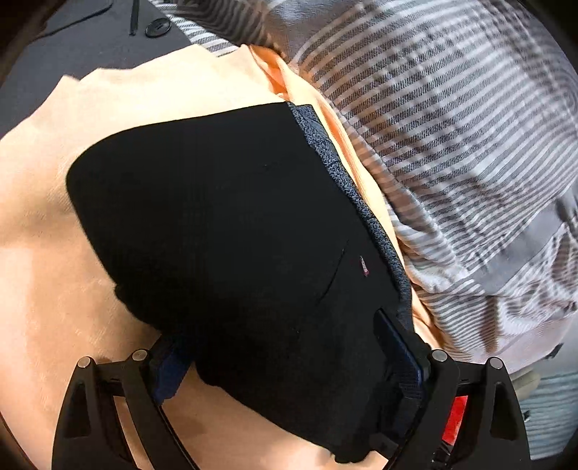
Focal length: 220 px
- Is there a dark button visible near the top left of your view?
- Yes, there is
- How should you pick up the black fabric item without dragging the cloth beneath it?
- Pinch only a raised fold of the black fabric and lift it slowly straight up.
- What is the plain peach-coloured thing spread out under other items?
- A piece of fabric
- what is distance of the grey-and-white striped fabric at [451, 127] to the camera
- About 14.7 cm.
